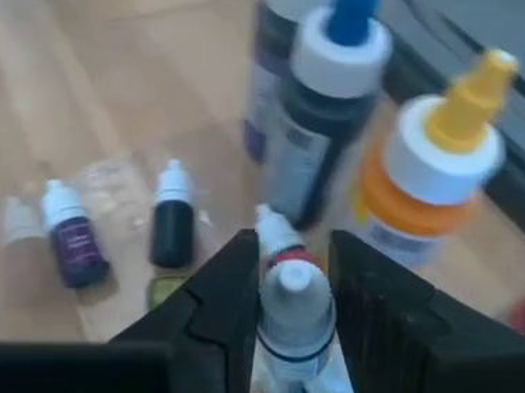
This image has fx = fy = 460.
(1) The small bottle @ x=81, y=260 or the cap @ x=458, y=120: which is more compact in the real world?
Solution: The cap
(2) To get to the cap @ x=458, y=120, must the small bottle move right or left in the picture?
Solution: Right
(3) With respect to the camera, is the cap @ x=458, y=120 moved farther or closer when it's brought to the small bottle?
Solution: Farther
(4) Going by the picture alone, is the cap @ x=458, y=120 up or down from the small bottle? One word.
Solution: Up
